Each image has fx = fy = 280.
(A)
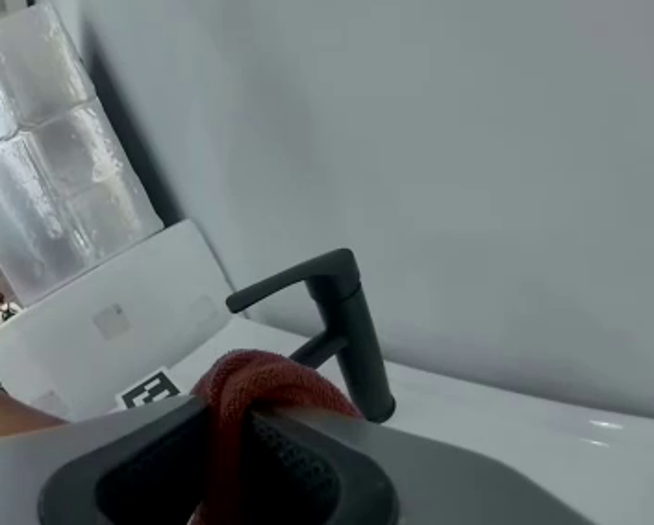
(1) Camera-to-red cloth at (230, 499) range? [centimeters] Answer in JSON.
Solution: {"result_cm": 8.4}
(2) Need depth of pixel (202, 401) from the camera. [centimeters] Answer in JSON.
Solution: {"result_cm": 8.8}
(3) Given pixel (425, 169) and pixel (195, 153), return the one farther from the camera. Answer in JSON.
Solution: {"result": "pixel (195, 153)"}
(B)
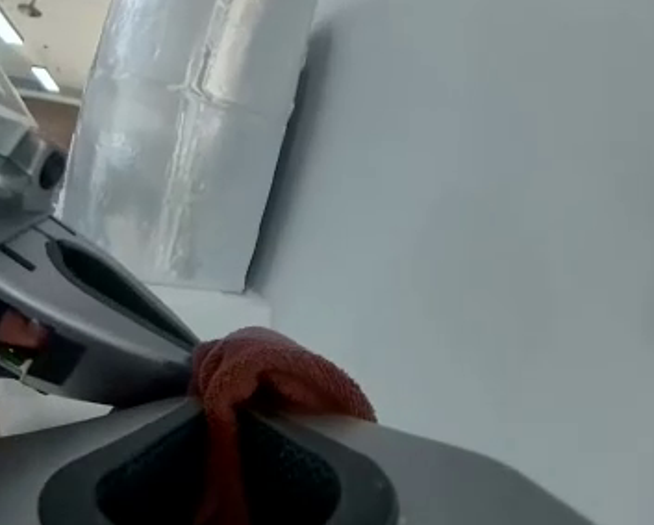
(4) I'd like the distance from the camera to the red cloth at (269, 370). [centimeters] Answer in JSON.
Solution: {"result_cm": 9.7}
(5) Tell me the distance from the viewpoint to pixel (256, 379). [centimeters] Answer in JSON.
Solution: {"result_cm": 9.4}
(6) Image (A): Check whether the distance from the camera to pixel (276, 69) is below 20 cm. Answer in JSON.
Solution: {"result": false}
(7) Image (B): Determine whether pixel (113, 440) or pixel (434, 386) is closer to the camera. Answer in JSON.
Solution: {"result": "pixel (113, 440)"}
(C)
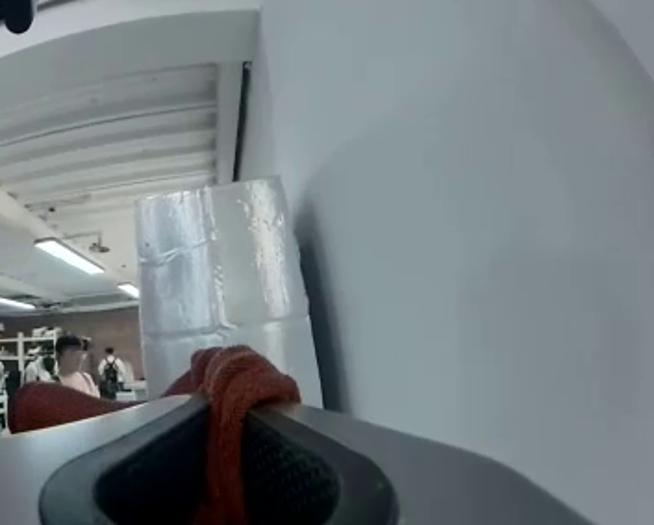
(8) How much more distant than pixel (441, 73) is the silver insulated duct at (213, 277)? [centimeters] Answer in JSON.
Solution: {"result_cm": 23.8}
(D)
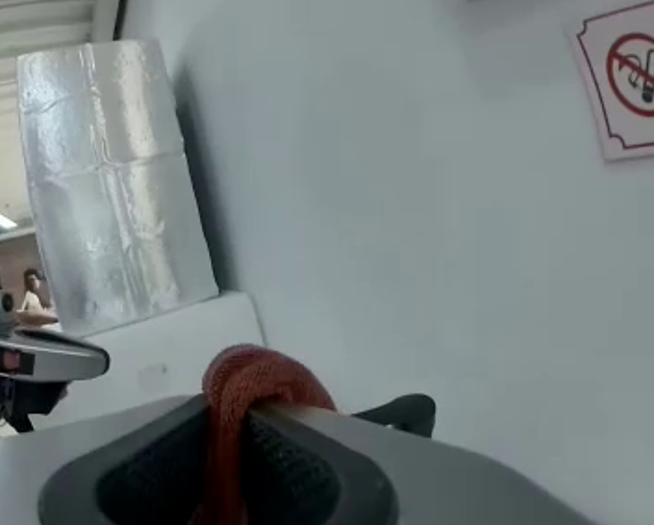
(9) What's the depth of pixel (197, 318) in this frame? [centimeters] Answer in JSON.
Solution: {"result_cm": 51.9}
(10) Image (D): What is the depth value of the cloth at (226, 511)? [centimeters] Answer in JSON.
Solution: {"result_cm": 8.5}
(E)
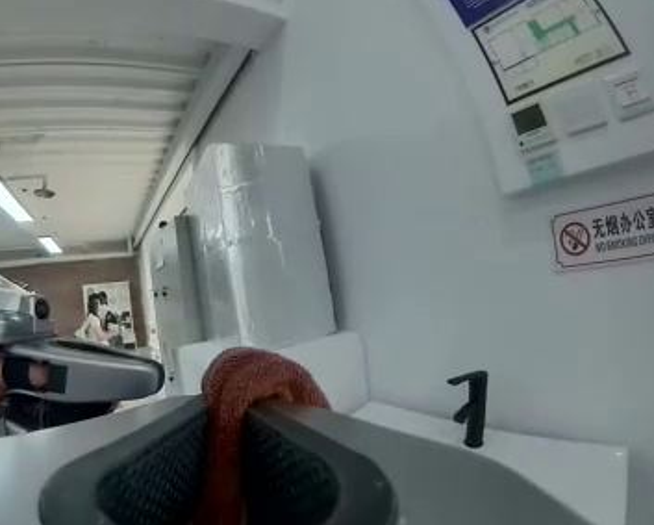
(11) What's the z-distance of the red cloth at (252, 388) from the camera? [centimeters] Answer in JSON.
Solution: {"result_cm": 9.7}
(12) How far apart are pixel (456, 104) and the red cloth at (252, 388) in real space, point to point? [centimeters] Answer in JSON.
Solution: {"result_cm": 84.7}
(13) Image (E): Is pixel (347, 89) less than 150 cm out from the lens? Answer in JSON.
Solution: {"result": true}
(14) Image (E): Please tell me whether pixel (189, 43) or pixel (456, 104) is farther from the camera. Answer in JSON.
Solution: {"result": "pixel (189, 43)"}
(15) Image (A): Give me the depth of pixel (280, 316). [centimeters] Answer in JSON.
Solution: {"result_cm": 50.1}
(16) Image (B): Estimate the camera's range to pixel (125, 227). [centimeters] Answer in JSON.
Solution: {"result_cm": 36.3}
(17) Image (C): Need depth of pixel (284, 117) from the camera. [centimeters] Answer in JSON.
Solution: {"result_cm": 79.6}
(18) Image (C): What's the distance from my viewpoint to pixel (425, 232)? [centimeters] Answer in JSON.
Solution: {"result_cm": 37.9}
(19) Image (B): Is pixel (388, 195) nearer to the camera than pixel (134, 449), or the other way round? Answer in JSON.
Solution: {"result": "pixel (134, 449)"}
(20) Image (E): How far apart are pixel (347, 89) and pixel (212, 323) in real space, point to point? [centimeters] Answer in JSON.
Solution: {"result_cm": 96.8}
